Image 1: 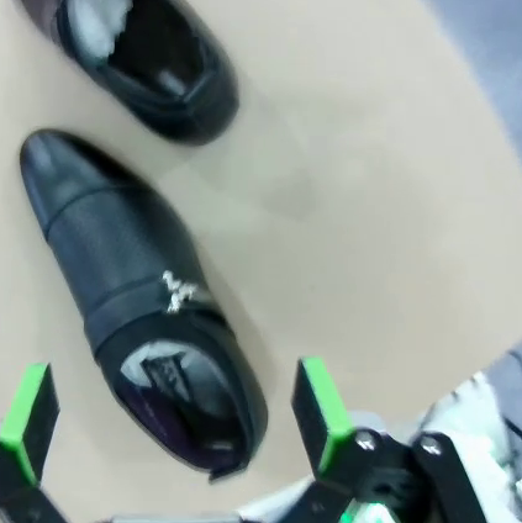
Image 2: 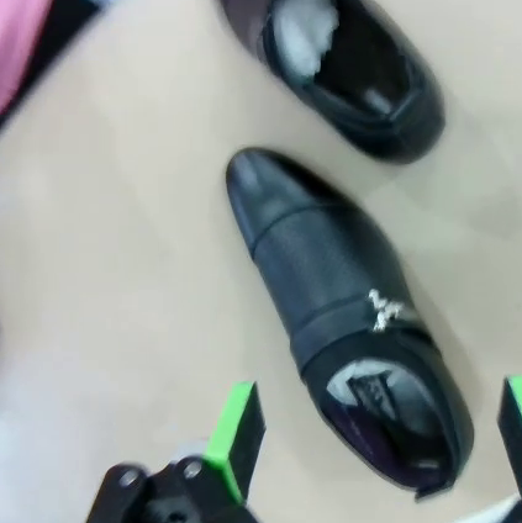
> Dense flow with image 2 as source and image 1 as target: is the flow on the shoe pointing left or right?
Left.
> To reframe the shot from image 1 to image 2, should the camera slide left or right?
Left.
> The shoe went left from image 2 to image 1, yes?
Yes.
